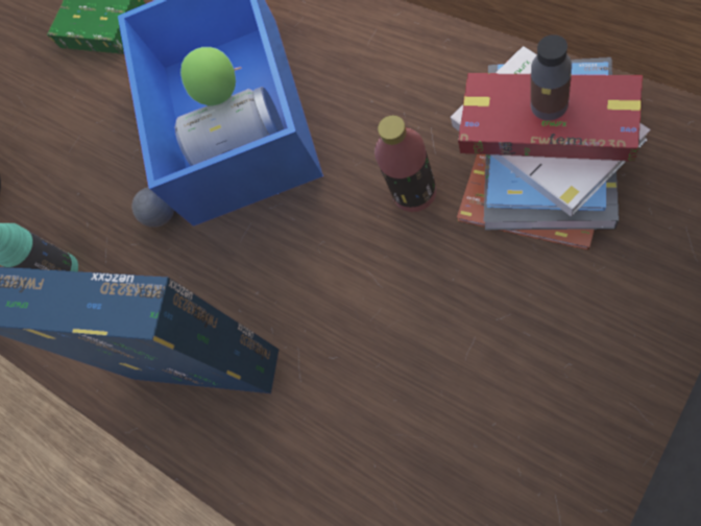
**Question:** What's the z-distance of the ball at [150, 209] from the camera? Use cm. Round it. Format: JSON
**Answer:** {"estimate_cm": 92}

**Question:** depth from camera for point [243, 124]
Use cm. Round it. Format: JSON
**Answer:** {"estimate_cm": 89}

**Question:** Give me the depth of the bottle at [405, 165]. Use cm. Round it. Format: JSON
**Answer:** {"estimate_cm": 76}

**Question:** Estimate how far from the lens the jar at [227, 125] is. Use cm. Round it. Format: JSON
**Answer:** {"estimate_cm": 89}

**Question:** If I'm looking through this camera, how far away is point [552, 296]? Use cm. Round it. Format: JSON
**Answer:** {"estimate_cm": 79}

**Question:** How far back from the lens is point [141, 377]? Use cm. Round it. Format: JSON
**Answer:** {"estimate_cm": 85}

**Question:** How far off is point [590, 440] from whoever took this picture? Use cm. Round it. Format: JSON
**Answer:** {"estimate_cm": 72}

**Question:** Say how much deeper point [96, 1] sits than point [191, 92]. Use cm. Round it. Format: JSON
**Answer:** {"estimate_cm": 24}

